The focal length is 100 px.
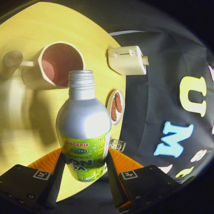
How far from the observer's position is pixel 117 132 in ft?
2.085

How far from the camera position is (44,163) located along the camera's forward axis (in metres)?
0.075

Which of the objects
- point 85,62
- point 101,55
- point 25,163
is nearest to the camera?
point 25,163

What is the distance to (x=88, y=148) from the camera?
8.7 centimetres

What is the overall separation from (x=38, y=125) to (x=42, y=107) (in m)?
0.054

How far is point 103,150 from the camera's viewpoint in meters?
0.101

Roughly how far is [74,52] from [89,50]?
0.229 meters

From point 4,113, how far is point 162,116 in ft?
2.768

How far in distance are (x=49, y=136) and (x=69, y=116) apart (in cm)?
21.0

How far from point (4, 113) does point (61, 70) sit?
182 millimetres

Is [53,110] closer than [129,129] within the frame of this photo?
Yes

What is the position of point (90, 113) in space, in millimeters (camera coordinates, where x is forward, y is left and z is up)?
(86, 15, -7)

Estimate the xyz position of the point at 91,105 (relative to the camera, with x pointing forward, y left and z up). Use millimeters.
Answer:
(91, 14, 1)

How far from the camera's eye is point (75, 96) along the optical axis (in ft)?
0.291

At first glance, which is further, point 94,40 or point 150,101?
point 150,101

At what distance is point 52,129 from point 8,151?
15.2cm

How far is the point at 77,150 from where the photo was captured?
8.6cm

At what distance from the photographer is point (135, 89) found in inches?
29.45

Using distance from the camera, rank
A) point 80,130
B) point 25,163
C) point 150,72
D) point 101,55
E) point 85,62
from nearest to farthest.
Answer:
1. point 80,130
2. point 25,163
3. point 85,62
4. point 101,55
5. point 150,72

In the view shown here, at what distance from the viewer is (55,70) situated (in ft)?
0.699

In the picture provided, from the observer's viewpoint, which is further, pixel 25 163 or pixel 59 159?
pixel 25 163

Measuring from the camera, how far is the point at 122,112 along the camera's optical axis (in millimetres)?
589

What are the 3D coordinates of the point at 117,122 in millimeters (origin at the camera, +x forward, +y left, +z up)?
(523, -59, -94)
